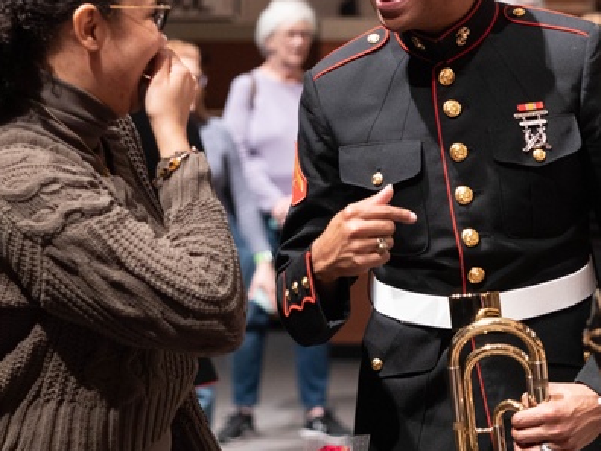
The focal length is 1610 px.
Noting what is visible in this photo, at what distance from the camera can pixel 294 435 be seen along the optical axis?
6911 mm

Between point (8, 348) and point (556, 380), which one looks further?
point (556, 380)

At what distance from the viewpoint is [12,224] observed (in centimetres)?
186

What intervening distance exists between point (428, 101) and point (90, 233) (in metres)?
0.73

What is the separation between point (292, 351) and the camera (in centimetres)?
930

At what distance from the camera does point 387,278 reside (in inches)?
94.4

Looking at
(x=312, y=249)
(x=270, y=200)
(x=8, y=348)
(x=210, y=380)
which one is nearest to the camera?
(x=8, y=348)

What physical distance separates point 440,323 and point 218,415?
16.4 ft

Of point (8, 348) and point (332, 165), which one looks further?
point (332, 165)

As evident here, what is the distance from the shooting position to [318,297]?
2.33 m

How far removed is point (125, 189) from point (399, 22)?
545 mm

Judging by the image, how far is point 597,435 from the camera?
2.21m

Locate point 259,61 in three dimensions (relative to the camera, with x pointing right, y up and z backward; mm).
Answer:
(-260, 1037, -10269)

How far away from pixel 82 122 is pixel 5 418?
37cm

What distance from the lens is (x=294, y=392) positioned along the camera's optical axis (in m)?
7.97

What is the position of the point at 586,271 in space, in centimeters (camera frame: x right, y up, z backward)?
(42, -7, -238)

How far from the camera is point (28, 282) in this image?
1.86 metres

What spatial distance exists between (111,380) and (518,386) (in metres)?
0.67

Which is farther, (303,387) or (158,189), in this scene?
(303,387)

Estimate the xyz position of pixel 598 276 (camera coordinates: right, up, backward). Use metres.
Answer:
(0.46, -0.08, -2.46)

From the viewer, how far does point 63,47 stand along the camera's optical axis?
196 cm

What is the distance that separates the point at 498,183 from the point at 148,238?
0.65 meters

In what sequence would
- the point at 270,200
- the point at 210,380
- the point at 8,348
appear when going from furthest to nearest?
the point at 270,200 > the point at 210,380 > the point at 8,348
